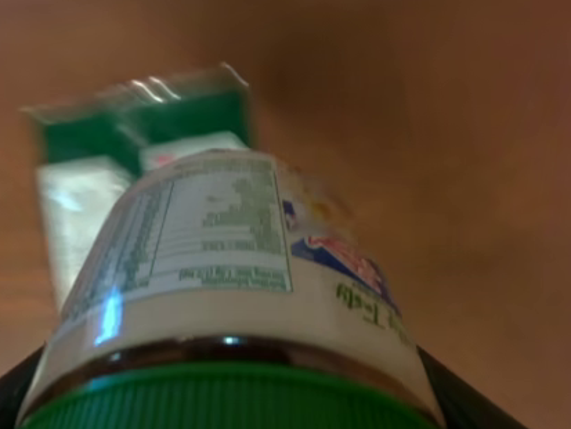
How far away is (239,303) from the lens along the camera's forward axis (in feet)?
0.214

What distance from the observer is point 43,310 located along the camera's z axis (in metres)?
0.270

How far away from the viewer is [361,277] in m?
0.082

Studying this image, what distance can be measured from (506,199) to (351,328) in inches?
11.07

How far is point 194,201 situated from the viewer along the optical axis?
8.4cm

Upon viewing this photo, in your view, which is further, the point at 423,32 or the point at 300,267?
the point at 423,32

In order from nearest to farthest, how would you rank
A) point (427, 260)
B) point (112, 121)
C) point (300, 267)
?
point (300, 267), point (112, 121), point (427, 260)

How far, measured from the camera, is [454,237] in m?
0.310

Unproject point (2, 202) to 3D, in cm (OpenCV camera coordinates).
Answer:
(-18.4, -0.8, 26.8)

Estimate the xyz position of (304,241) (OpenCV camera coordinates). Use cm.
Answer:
(0.3, 0.5, 8.1)

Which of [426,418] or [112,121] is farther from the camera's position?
[112,121]

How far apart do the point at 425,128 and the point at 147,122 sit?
0.181 meters

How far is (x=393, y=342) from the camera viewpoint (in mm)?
74

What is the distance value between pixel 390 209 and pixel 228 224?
0.239m

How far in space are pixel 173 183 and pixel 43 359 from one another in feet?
0.134

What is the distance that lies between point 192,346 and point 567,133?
1.102ft

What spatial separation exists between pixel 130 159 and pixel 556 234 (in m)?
0.281

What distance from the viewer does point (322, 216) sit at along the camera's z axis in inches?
3.59

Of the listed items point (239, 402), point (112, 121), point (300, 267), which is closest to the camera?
point (239, 402)

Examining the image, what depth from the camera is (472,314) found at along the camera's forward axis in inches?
12.21

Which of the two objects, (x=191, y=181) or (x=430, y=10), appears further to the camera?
(x=430, y=10)

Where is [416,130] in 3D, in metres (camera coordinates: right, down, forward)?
(0.084, -0.055, 0.309)

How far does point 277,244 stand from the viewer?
0.253 feet
